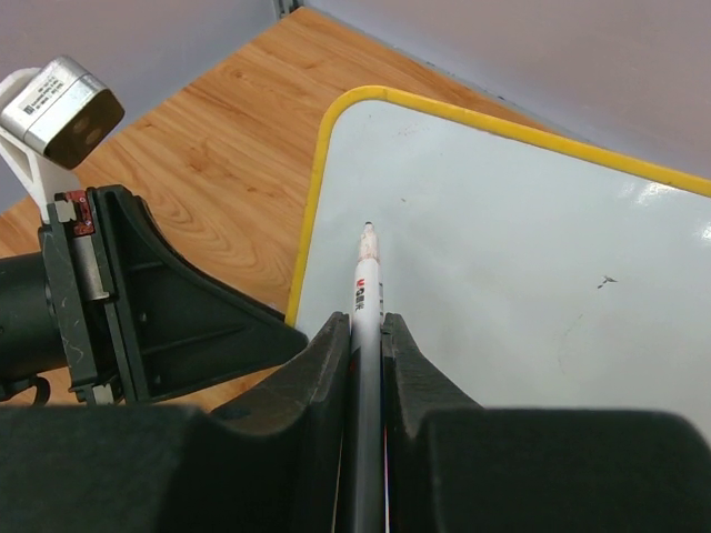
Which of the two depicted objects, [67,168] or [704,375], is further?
[67,168]

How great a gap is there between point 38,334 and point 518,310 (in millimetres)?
208

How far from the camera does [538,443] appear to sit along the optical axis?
0.03m

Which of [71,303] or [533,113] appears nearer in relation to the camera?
[71,303]

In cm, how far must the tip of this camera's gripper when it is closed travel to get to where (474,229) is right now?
8.0

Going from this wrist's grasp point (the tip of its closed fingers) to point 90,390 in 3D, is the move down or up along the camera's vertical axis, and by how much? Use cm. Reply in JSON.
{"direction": "down", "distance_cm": 3.2}

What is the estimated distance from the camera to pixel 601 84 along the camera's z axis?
0.47 m

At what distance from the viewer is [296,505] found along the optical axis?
62 millimetres

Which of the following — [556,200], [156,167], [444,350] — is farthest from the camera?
[156,167]

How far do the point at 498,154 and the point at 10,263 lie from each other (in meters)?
0.22

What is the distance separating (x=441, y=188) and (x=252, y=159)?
13.99 inches

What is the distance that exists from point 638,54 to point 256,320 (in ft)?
1.42

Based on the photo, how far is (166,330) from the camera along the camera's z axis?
220 millimetres

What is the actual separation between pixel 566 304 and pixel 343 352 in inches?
5.03

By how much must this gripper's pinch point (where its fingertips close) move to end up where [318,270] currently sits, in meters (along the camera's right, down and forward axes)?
(-0.022, -0.017, 0.089)

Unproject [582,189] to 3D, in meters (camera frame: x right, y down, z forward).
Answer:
(0.090, -0.031, 0.183)

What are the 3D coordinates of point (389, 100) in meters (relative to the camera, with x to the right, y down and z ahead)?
(0.015, -0.071, 0.202)

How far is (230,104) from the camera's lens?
56.0cm

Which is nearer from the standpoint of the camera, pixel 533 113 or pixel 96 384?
pixel 96 384

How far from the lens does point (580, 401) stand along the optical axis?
21.4 centimetres

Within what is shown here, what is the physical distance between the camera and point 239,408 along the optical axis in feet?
0.25

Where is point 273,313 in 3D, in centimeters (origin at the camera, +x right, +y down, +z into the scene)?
(-4.0, 2.4, 24.4)

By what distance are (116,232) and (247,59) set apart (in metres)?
0.46

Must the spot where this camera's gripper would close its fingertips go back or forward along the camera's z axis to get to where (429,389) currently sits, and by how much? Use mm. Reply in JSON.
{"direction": "back", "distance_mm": 62}

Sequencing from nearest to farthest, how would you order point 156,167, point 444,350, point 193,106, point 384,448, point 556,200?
point 384,448 → point 556,200 → point 444,350 → point 156,167 → point 193,106

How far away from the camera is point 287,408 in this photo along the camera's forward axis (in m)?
0.08

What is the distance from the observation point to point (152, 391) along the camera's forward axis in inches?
8.37
